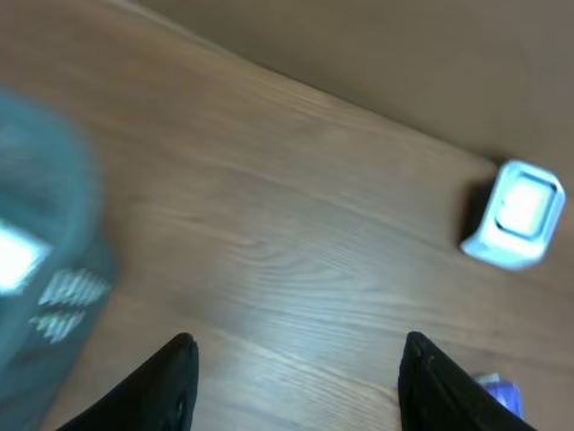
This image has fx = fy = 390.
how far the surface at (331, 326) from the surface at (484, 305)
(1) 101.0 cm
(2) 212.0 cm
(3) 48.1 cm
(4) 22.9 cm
(4) 22.9 cm
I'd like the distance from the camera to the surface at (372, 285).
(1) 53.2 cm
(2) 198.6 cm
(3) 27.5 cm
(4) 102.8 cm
(1) 53.2 cm
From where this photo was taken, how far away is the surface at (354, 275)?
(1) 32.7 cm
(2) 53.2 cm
(2) 53.2 cm
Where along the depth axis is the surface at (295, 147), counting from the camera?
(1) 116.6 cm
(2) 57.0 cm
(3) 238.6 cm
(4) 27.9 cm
(2) 57.0 cm
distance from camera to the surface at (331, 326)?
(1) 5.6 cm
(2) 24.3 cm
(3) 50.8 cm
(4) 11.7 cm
(3) 50.8 cm
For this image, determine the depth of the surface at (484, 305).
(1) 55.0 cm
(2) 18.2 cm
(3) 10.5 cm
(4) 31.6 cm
(1) 55.0 cm
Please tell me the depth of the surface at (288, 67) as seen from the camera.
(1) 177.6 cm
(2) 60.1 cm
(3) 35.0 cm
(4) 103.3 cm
(2) 60.1 cm
